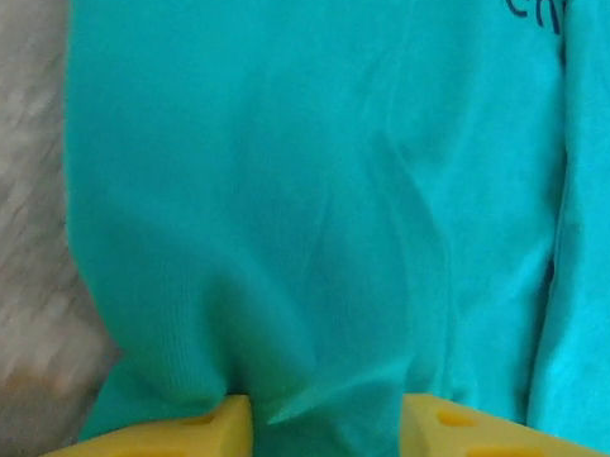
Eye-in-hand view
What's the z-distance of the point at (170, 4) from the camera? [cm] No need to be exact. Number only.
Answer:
9
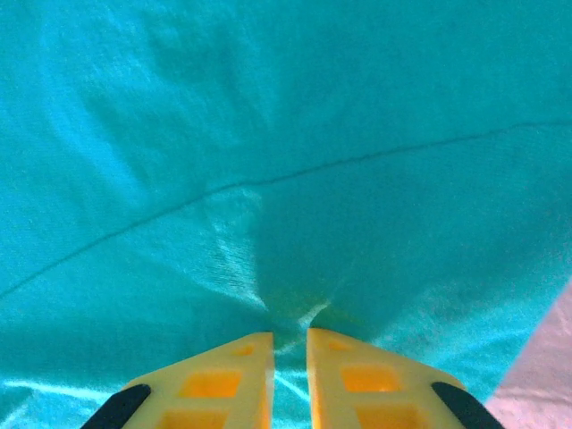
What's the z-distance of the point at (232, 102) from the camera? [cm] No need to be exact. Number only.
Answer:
7
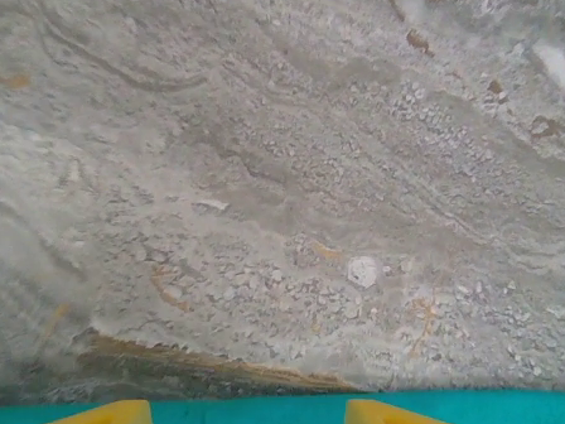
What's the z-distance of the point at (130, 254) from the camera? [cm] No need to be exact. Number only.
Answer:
14
